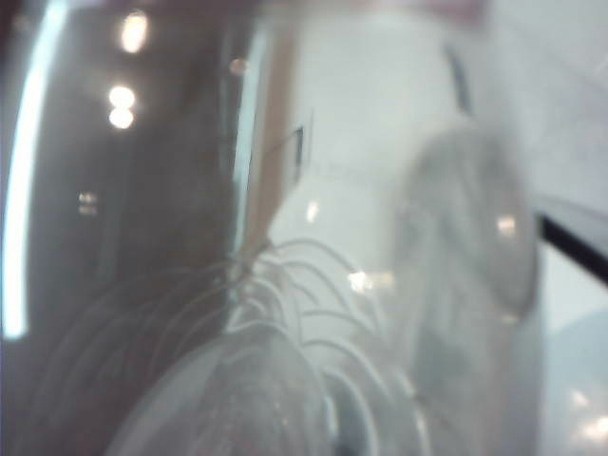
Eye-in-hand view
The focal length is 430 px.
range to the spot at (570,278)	14.8 centimetres
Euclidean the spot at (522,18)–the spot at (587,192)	8.6 centimetres
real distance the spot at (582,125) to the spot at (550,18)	5.1 centimetres
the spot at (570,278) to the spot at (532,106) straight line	7.0 centimetres
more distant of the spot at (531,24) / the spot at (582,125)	the spot at (531,24)
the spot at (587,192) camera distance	14.8 centimetres
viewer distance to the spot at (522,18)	18.5 centimetres
